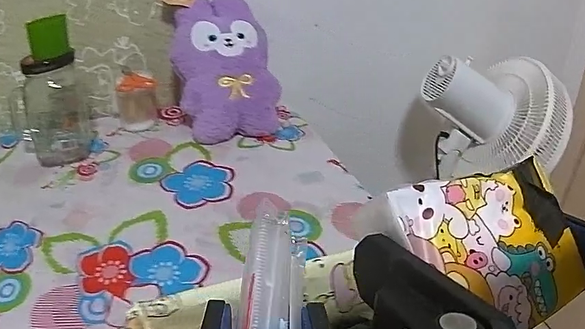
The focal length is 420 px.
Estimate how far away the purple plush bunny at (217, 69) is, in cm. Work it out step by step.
Physical size ≈ 11.7 cm
Endpoints: (181, 77), (267, 59)
Size in pixels = √((267 - 181)² + (77 - 59)²) = 88 px
Distance = focal length · physical size / size in pixels = 420 · 11.7 / 88 = 55.8 cm
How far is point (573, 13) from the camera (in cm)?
76.6
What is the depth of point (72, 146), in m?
0.488
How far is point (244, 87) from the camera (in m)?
0.527
